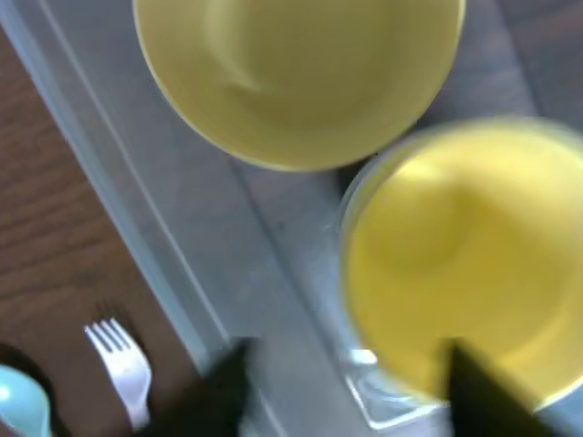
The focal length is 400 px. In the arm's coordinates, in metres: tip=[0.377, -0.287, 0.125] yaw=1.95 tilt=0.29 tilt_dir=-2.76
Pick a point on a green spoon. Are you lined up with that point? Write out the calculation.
Green spoon: pixel (13, 395)
Where the gripper would land: (339, 240)
Offset right in the image ~ -0.198 m
Offset up in the image ~ -0.100 m
Image right, in the arm's axes = (cos(yaw), sin(yaw)) = (cos(1.95), sin(1.95)) = (-0.370, 0.929)
Image up, in the arm's axes = (-sin(yaw), cos(yaw)) = (-0.929, -0.370)
Move = offset right * image right + offset up * image up = -0.198 * (-0.370, 0.929) + (-0.100) * (-0.929, -0.370) = (0.166, -0.147) m
New position = tip + move = (0.377, -0.287) + (0.166, -0.147) = (0.543, -0.434) m
Distance to move = sqrt(0.166**2 + (-0.147)**2) = 0.222 m
Lined up (within 0.02 m)? 0.222 >= 0.02, so no
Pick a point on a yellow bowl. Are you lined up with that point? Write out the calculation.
Yellow bowl: pixel (299, 79)
Where the gripper would land: (339, 240)
Offset right in the image ~ -0.020 m
Offset up in the image ~ 0.083 m
Image right, in the arm's axes = (cos(yaw), sin(yaw)) = (cos(1.95), sin(1.95)) = (-0.370, 0.929)
Image up, in the arm's axes = (-sin(yaw), cos(yaw)) = (-0.929, -0.370)
Move = offset right * image right + offset up * image up = -0.020 * (-0.370, 0.929) + 0.083 * (-0.929, -0.370) = (-0.070, -0.049) m
New position = tip + move = (0.377, -0.287) + (-0.070, -0.049) = (0.307, -0.336) m
Distance to move = sqrt((-0.070)**2 + (-0.049)**2) = 0.085 m
Lined up (within 0.02 m)? 0.085 >= 0.02, so no
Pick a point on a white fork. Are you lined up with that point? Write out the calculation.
White fork: pixel (124, 358)
Where the gripper would land: (339, 240)
Offset right in the image ~ -0.130 m
Offset up in the image ~ -0.076 m
Image right, in the arm's axes = (cos(yaw), sin(yaw)) = (cos(1.95), sin(1.95)) = (-0.370, 0.929)
Image up, in the arm's axes = (-sin(yaw), cos(yaw)) = (-0.929, -0.370)
Move = offset right * image right + offset up * image up = -0.130 * (-0.370, 0.929) + (-0.076) * (-0.929, -0.370) = (0.119, -0.093) m
New position = tip + move = (0.377, -0.287) + (0.119, -0.093) = (0.496, -0.380) m
Distance to move = sqrt(0.119**2 + (-0.093)**2) = 0.151 m
Lined up (within 0.02 m)? 0.151 >= 0.02, so no
